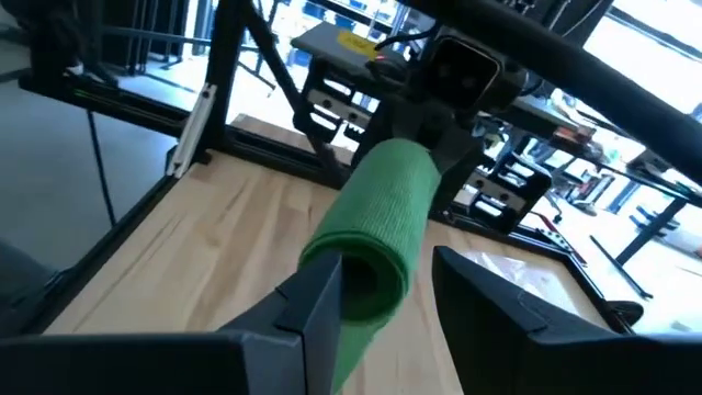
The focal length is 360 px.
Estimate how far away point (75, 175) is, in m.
1.456
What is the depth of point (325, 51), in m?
0.231
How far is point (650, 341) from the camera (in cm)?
3.7
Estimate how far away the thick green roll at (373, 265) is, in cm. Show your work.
Actual size ≈ 3.2 cm
Edge pixels: (316, 230), (408, 287)
Size in the image = sqrt((408 - 316)^2 + (287 - 230)^2) = 108 px
Depth = focal length * actual size / size in the image = 360 * 3.2 / 108 = 10.7 cm
